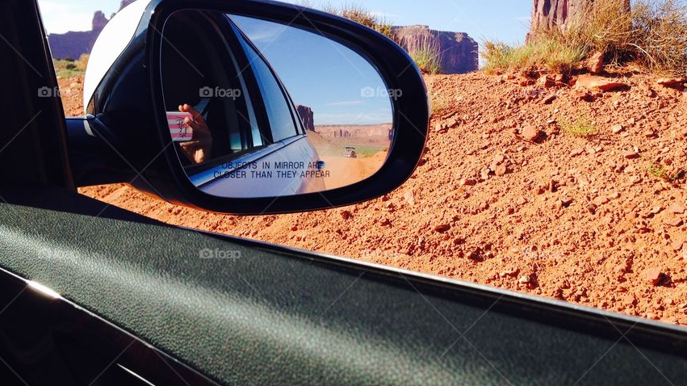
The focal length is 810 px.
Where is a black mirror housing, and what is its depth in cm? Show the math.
Pixel: (145, 125)
Edges: (68, 120), (426, 98)
Size in the image = sqrt((426 - 68)^2 + (120 - 98)^2) = 359 px
True size: about 26.0 cm
Distance = focal length * true size / size in the image = 810 * 26.0 / 359 = 58.7 cm
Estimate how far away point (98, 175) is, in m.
0.584
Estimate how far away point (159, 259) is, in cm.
54.1
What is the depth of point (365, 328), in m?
0.513
